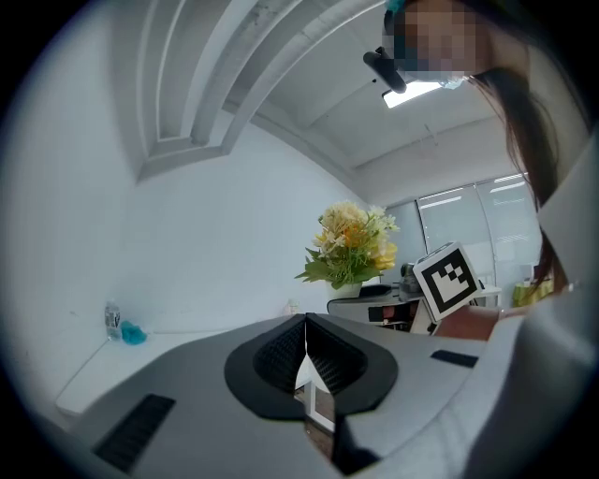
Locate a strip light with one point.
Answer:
(420,91)

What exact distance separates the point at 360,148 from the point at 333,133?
24.88 inches

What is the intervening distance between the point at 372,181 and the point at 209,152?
8.769 ft

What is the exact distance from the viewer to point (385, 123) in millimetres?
1642

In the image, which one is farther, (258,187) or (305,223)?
(305,223)

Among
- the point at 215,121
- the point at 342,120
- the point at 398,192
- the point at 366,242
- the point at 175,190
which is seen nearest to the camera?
the point at 366,242

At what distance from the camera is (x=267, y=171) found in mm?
1104

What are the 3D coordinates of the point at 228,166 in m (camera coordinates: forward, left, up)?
(0.882, 0.514, 0.533)

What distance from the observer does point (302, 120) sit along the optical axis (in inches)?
63.35

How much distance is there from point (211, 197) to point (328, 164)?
1861 millimetres

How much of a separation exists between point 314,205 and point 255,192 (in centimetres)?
66.2

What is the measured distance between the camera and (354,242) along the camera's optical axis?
17.5 centimetres

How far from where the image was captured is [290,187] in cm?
125.2

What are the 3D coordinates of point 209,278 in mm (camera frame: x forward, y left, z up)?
(713, 523, -219)

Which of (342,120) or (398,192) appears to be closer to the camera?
(342,120)

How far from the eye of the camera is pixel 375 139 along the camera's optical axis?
1.974 meters

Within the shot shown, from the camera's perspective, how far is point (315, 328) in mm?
88

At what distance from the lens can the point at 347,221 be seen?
182 millimetres
